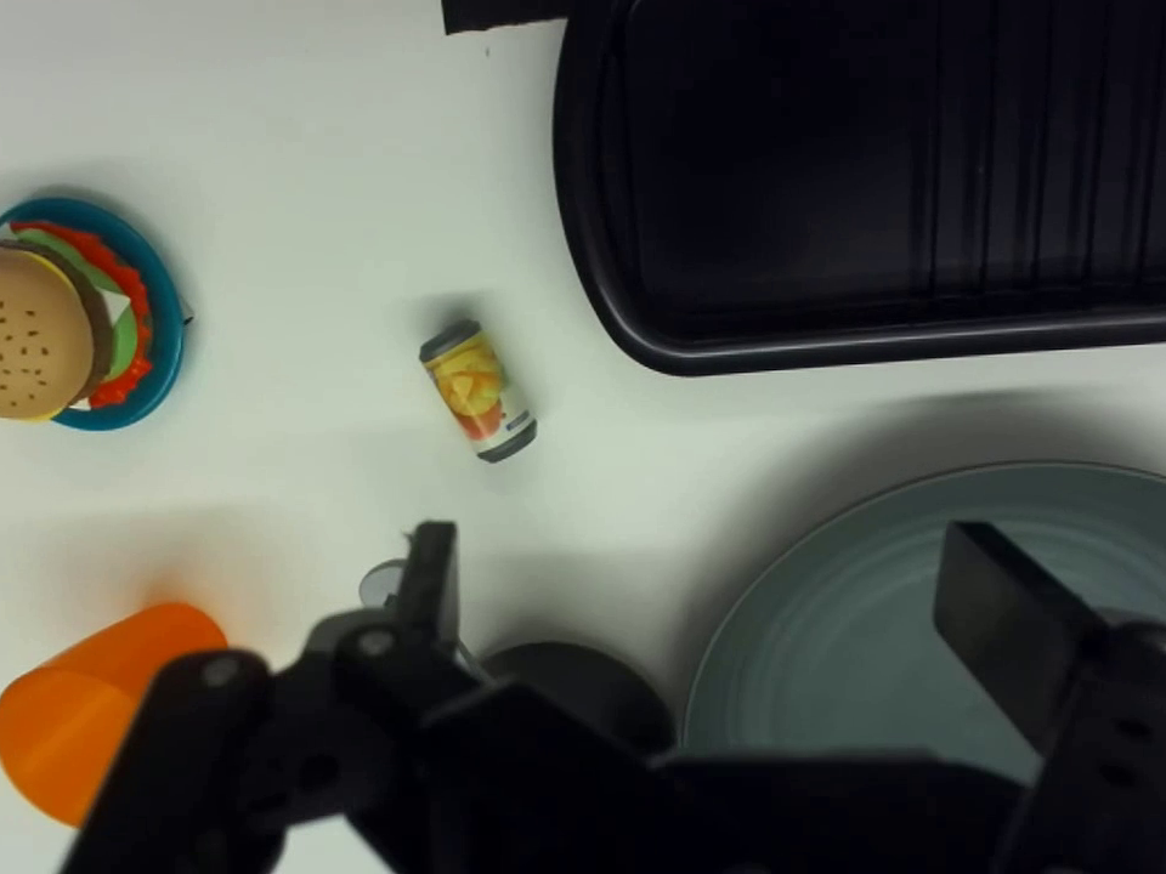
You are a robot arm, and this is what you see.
Edge to edge, how wide is the small can @ (488, 408)? ~25 millimeters
Please tell me how long the small can @ (488, 408) is. ~54 millimeters
So how far away from us is the grey plate @ (835, 675) in this picture? ~378 millimeters
Using depth, how far is the grey plate @ (835, 675) from the small can @ (488, 408)? ~187 millimeters
